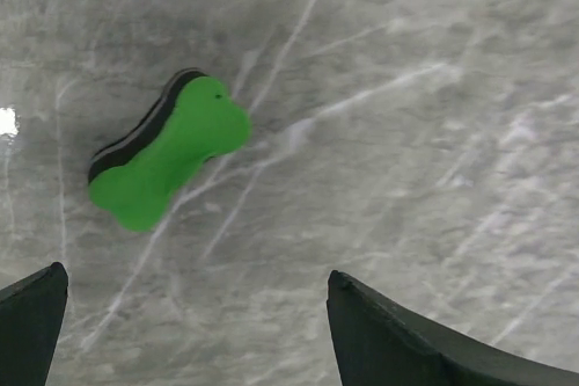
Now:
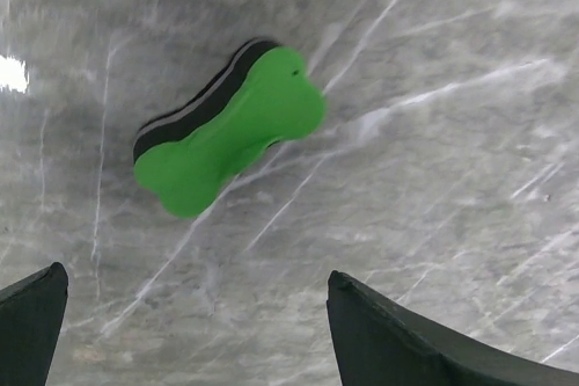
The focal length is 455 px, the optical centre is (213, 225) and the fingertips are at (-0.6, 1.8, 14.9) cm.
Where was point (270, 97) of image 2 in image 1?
[199, 119]
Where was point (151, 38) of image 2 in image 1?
[92, 79]
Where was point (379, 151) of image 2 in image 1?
[310, 156]
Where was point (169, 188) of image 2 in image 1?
[122, 207]
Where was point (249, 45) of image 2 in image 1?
[178, 77]
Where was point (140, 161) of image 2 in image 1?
[93, 186]
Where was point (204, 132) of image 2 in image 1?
[145, 155]
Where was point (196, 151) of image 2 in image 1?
[140, 172]
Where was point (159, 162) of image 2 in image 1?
[109, 185]
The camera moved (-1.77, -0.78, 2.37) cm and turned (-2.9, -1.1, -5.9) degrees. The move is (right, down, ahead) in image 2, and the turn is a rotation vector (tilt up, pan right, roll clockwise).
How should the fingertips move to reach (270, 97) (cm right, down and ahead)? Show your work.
In image 1: (199, 119)
Lens distortion: small
With the camera's turn undone = (199, 119) rotated by (2.9, 1.1, 5.9) degrees = (220, 94)
Disparity in x = 220 - 270 = -50 px
Pixels from centre = 220 - 213 = 7 px
Depth = (focal length * move right - pixels from centre * move ahead) / disparity = (455 * (-1.77) - 7 * 2.37) / (-50) = (-805.35 - 16.59) / (-50) = -821.94 / (-50) = 16.4 cm
Right of the camera = (x - centre x) * depth / focal length = (270 - 213) * 16.4 / 455 = 2.1 cm
Down from the camera = (y - centre y) * depth / focal length = (97 - 225) * 16.4 / 455 = -4.6 cm
From the fingertips = (right, down, depth) - fingertips = (2.1, -4.6, 16.4) - (-0.6, 1.8, 14.9) = (2.7, -6.4, 1.5) cm
Between the fingers? no
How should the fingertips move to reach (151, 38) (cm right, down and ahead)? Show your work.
In image 1: (92, 79)
Lens distortion: small
With the camera's turn undone = (92, 79) rotated by (2.9, 1.1, 5.9) degrees = (116, 42)
Disparity in x = 116 - 151 = -35 px
Pixels from centre = 116 - 213 = -97 px
Depth = (focal length * move right - pixels from centre * move ahead) / disparity = (455 * (-1.77) - (-97) * 2.37) / (-35) = (-805.35 - (-229.89)) / (-35) = -575.46 / (-35) = 16.4 cm
Right of the camera = (x - centre x) * depth / focal length = (151 - 213) * 16.4 / 455 = -2.2 cm
Down from the camera = (y - centre y) * depth / focal length = (38 - 225) * 16.4 / 455 = -6.7 cm
From the fingertips = (right, down, depth) - fingertips = (-2.2, -6.7, 16.4) - (-0.6, 1.8, 14.9) = (-1.6, -8.5, 1.5) cm
Between the fingers? no
